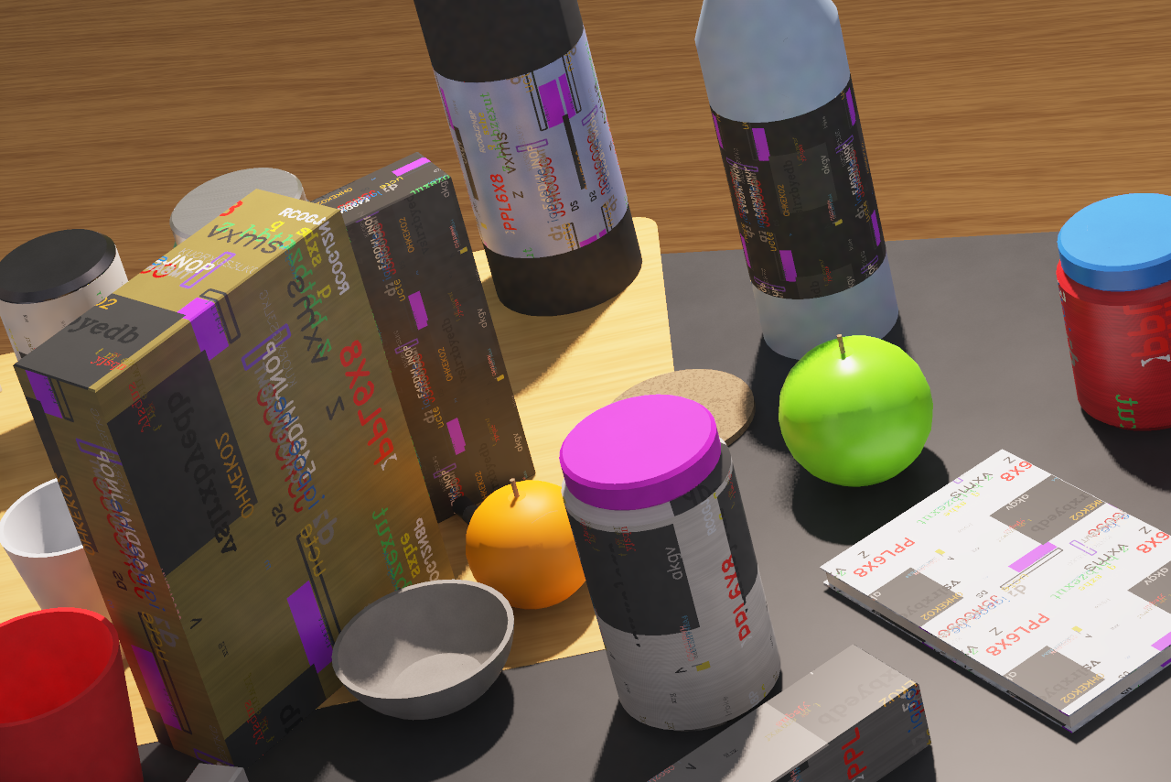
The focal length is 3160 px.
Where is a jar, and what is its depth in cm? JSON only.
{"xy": [669, 562], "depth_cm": 141.9}
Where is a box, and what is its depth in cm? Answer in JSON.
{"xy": [236, 471], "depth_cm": 148.2}
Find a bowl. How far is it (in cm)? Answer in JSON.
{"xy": [425, 648], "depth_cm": 156.9}
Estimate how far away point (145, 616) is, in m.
1.50
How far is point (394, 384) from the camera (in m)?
1.62
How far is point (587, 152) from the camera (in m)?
1.78
